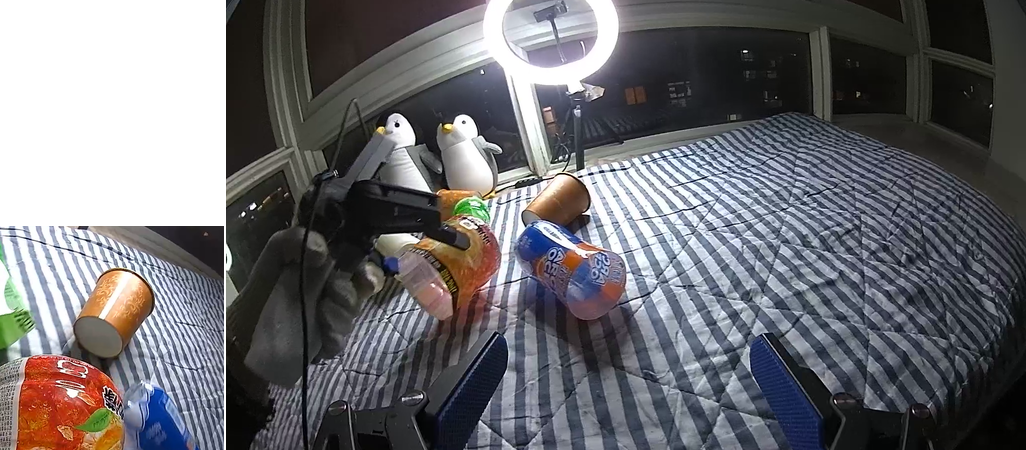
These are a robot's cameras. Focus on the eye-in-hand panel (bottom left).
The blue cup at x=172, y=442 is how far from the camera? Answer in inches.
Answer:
about 7.2 inches
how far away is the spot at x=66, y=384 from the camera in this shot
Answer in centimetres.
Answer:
about 10.9 centimetres
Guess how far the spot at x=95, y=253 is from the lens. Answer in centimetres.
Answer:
about 39.1 centimetres
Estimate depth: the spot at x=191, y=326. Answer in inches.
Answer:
about 18.4 inches
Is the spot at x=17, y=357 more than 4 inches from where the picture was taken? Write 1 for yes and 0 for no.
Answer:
1
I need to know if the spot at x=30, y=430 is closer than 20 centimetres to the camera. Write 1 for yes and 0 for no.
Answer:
1
